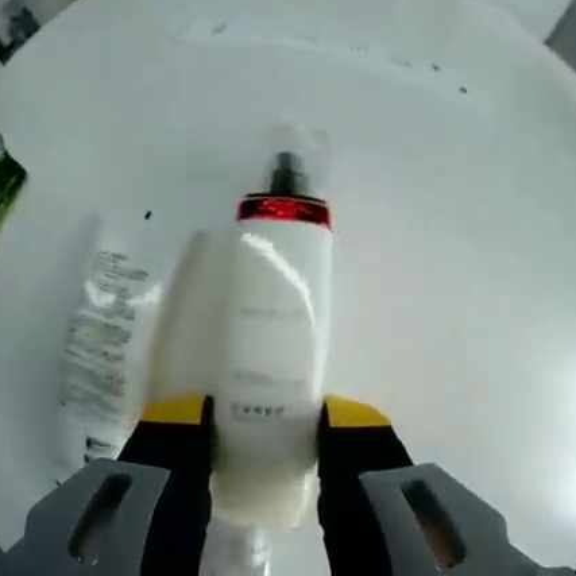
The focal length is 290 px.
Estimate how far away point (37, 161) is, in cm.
16.4
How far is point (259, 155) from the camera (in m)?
0.154
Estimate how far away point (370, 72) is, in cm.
17.6
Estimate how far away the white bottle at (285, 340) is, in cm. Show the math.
Physical span: about 3.4 cm
Edges: (225, 334), (326, 344)
Span in pixels = sqrt((326 - 225)^2 + (344 - 334)^2) = 101 px
Depth = focal length * physical span / span in pixels = 290 * 3.4 / 101 = 9.8 cm
